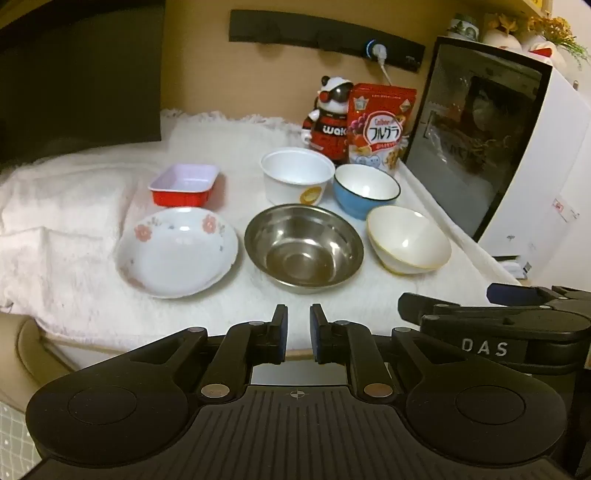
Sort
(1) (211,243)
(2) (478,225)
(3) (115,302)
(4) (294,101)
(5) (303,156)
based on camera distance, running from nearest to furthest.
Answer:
(3) (115,302) → (1) (211,243) → (2) (478,225) → (5) (303,156) → (4) (294,101)

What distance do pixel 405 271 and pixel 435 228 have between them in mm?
114

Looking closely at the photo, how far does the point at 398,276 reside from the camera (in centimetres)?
45.0

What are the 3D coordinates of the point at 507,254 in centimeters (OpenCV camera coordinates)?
(48.5, 1.3, 51.4)

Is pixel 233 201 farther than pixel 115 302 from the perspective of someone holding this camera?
Yes

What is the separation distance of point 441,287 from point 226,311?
360mm

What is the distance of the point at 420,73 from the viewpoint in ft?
1.978

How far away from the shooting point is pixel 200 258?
15.56 inches

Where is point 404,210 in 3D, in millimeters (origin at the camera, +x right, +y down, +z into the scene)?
(195, -70, 484)

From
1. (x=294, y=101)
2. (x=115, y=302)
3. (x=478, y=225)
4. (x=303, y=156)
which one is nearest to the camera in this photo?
(x=115, y=302)

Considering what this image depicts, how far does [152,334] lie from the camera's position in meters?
0.300

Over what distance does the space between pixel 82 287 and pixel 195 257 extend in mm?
193

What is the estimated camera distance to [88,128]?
0.464 m

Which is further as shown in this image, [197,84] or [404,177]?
[404,177]

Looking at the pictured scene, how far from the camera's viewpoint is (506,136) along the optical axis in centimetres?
37.7

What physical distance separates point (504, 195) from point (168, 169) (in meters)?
0.655

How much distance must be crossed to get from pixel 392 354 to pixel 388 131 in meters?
0.647

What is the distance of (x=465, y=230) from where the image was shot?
50.0 centimetres

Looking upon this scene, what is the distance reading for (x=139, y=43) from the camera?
0.381 m

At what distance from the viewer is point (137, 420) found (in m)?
0.045

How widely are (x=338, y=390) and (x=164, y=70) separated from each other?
0.749m

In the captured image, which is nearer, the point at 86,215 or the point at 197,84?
the point at 86,215

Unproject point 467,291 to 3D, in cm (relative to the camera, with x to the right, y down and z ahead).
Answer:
(31.4, 7.9, 44.6)
